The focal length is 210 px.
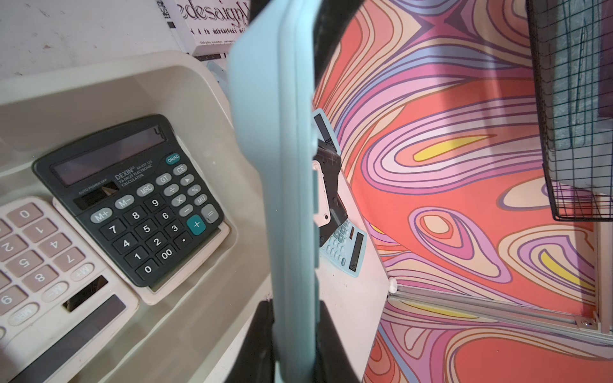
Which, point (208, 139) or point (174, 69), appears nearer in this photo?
point (174, 69)

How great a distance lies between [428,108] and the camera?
46.0 centimetres

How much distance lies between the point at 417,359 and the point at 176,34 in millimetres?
867

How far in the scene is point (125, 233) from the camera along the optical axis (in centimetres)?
21.9

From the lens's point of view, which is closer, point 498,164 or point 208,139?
point 208,139

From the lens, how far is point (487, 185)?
1.553ft

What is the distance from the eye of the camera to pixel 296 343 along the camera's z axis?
2.51 inches

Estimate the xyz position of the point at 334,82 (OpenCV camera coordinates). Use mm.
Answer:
(95, -253, 536)

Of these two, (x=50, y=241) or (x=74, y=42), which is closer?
(x=50, y=241)

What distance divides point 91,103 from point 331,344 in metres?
0.231

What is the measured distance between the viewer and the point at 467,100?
1.382ft

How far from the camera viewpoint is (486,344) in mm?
542

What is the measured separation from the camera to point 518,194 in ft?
1.482

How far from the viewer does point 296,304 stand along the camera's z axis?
6.2 cm

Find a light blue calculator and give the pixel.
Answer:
(284, 166)

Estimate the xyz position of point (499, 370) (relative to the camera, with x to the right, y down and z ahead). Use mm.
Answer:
(468, 385, 493)

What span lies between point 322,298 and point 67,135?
0.472 meters

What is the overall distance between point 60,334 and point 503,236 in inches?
30.19
